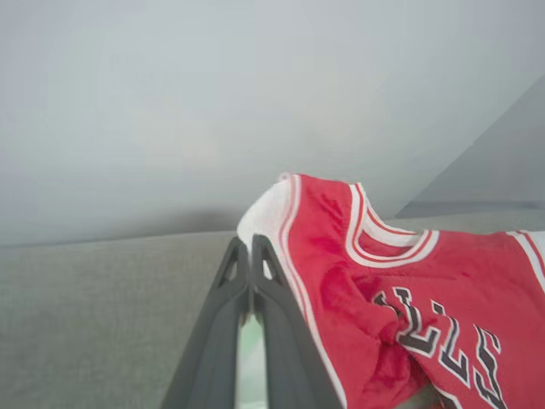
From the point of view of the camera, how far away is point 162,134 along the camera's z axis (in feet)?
1.084

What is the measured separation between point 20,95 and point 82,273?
19.2 cm

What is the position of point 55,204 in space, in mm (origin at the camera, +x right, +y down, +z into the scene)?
(-294, -1, 356)

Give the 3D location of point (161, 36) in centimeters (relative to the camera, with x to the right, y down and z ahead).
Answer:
(-10.2, -15.5, 25.4)

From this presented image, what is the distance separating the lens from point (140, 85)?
0.280 meters

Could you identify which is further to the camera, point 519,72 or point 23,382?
point 519,72

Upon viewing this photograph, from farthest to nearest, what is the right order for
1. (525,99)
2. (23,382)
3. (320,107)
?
1. (525,99)
2. (320,107)
3. (23,382)

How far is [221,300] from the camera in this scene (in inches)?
2.85

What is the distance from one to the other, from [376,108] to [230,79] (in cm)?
21.1

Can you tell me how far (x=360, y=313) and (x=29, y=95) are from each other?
35.4 centimetres

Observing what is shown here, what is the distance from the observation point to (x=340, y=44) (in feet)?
1.032

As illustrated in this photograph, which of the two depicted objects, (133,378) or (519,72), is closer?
(133,378)

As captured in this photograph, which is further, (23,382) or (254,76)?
(254,76)

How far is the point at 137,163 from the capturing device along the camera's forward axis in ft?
1.146

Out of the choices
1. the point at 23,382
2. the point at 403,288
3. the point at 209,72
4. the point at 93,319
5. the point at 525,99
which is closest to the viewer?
the point at 23,382

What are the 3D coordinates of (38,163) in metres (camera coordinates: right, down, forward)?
(-0.273, -0.048, 0.306)

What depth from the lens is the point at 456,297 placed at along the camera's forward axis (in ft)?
0.782

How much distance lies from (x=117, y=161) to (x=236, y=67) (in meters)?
0.184

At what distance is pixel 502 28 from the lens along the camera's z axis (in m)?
0.360

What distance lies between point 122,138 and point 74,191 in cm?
11.2

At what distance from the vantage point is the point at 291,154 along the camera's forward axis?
420 millimetres

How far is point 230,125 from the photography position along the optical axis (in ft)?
1.148

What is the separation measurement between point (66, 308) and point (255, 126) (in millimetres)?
279
